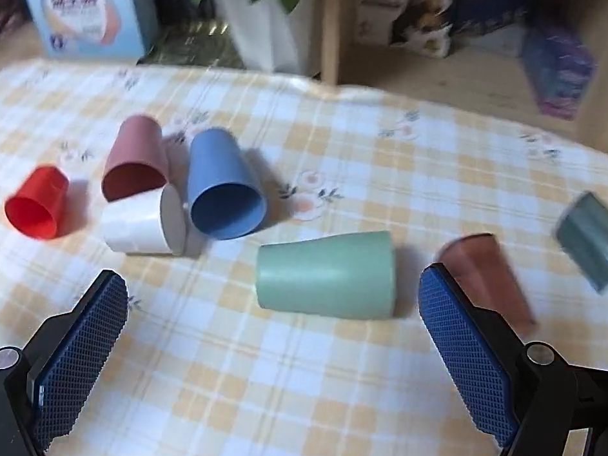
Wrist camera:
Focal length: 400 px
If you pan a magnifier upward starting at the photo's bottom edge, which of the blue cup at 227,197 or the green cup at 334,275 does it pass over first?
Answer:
the green cup
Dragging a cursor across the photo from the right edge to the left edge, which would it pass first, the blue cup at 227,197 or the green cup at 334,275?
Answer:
the green cup
